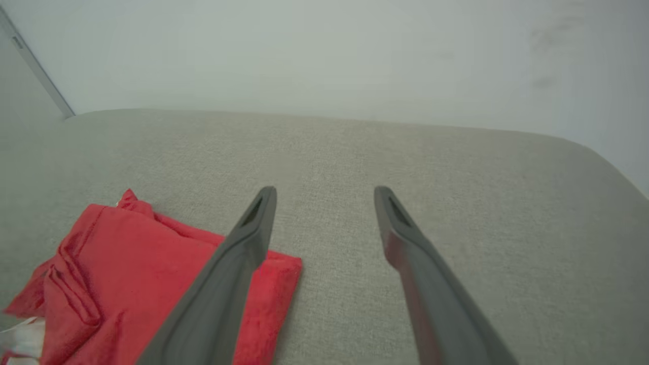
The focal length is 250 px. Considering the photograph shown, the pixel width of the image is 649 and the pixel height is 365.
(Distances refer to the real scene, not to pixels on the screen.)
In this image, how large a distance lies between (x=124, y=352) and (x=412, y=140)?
391 mm

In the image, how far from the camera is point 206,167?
34.1 centimetres

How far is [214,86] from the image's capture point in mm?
679

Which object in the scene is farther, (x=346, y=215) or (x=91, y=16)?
(x=91, y=16)

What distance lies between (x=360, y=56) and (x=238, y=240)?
564mm

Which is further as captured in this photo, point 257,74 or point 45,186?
point 257,74

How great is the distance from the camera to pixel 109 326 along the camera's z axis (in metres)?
0.168

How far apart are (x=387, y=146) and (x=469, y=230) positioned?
166mm

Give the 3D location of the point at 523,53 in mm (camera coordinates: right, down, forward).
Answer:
(393, -249, 471)

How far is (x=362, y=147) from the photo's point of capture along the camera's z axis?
367mm

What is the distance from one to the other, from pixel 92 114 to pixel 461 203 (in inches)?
29.36

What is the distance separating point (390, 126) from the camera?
0.428m

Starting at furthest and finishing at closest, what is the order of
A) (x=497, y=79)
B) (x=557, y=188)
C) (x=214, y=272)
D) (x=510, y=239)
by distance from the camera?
(x=497, y=79) > (x=557, y=188) > (x=510, y=239) > (x=214, y=272)

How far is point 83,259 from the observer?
0.681 ft

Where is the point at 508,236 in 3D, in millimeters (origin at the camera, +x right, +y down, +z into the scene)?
(183, 55, 240)

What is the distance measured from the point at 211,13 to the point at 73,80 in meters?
0.636

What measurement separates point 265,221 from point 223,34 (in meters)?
0.649

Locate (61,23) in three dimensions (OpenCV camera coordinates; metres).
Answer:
(-0.751, -0.452, 0.663)

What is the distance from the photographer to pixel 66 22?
658mm

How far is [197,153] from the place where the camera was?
1.217 feet

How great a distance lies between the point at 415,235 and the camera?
0.081m

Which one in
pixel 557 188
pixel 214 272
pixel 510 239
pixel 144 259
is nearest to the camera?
pixel 214 272

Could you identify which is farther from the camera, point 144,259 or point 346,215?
point 346,215
